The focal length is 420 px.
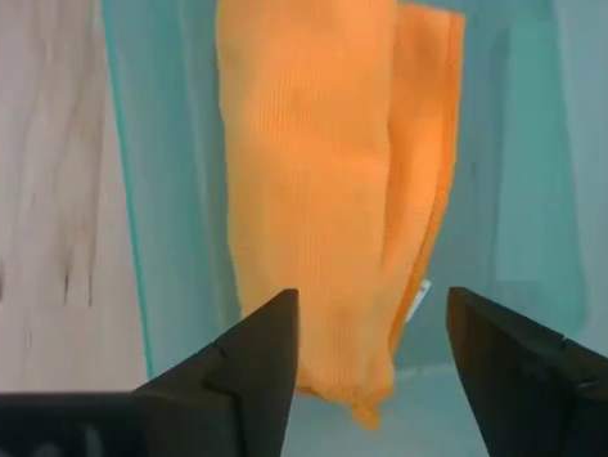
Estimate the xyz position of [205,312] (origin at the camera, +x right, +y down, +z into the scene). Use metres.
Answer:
(-0.042, 0.036, 0.182)

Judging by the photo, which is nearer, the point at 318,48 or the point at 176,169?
the point at 318,48

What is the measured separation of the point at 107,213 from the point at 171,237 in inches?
1.11

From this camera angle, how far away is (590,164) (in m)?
0.183

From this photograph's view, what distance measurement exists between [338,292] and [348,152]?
0.153 ft

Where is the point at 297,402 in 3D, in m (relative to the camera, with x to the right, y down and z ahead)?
(-0.003, 0.076, 0.183)

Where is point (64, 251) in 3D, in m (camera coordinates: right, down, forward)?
(-0.099, 0.010, 0.180)

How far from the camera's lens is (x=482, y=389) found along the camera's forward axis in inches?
3.30

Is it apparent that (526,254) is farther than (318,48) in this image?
Yes

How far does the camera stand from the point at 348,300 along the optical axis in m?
0.140

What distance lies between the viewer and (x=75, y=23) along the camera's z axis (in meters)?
0.179

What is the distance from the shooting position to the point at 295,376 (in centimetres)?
9.5

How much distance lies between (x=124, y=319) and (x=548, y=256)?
189 millimetres

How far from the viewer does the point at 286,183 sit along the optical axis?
0.137 m

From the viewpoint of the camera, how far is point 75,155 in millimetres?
180

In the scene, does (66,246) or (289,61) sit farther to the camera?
(66,246)

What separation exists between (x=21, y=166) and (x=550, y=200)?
22.9 centimetres

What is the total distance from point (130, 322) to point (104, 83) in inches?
3.97

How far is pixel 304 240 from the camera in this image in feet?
0.455

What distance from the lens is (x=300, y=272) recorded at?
0.458ft

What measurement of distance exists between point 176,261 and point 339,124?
93 mm
